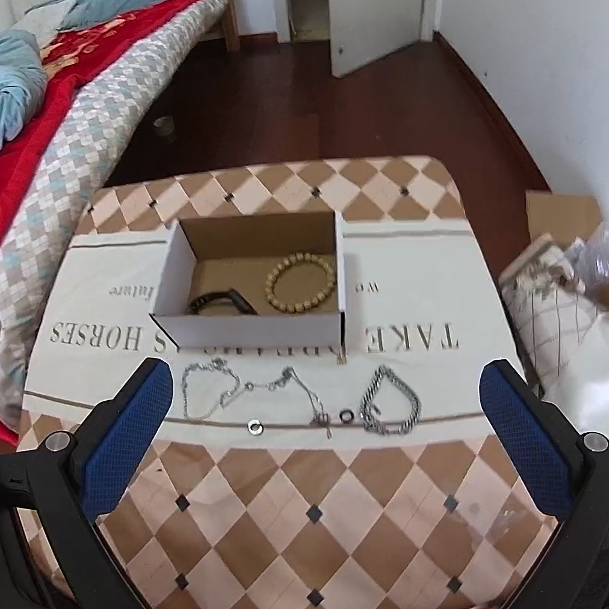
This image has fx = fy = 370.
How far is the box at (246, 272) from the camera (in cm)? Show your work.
Real span ≈ 14.0 cm
Endpoints: (246, 215), (248, 347)
Span in pixels = √((248 − 246)² + (347 − 215)²) = 132 px
Depth = focal length × real span / span in pixels = 370 × 14.0 / 132 = 39.2 cm
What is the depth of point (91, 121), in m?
0.66
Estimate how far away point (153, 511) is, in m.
0.26
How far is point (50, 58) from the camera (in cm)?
106.7
